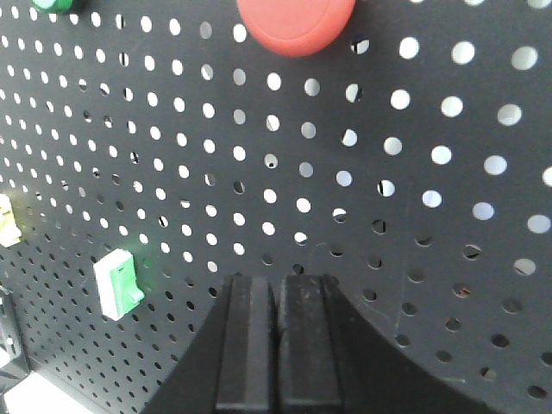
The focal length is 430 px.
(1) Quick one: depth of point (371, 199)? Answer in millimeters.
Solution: 167 millimeters
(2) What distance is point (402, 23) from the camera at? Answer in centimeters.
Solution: 14.3 centimeters
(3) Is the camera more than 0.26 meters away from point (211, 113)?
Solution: no
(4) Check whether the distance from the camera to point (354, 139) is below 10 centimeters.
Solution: no
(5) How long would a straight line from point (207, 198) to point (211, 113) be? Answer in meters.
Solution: 0.043 meters
